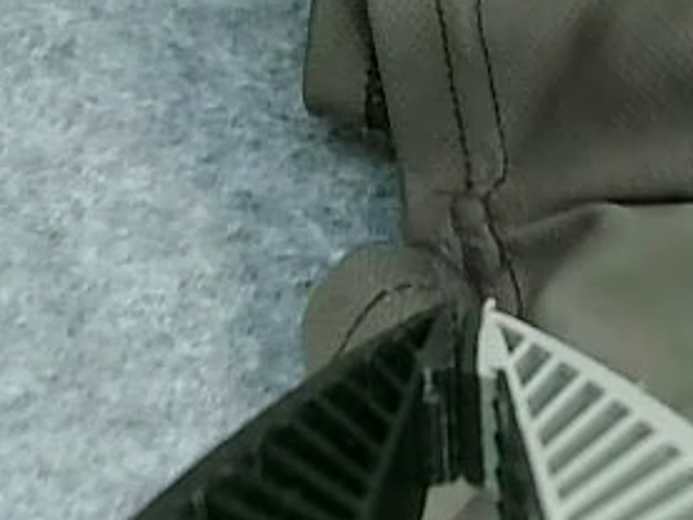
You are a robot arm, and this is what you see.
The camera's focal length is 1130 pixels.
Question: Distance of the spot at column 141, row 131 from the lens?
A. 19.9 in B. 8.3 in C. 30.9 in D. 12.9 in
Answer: B

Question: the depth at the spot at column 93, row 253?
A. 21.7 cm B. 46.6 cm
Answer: A

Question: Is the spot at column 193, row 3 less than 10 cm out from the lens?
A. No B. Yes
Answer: A

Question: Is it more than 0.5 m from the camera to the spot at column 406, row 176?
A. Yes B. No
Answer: B

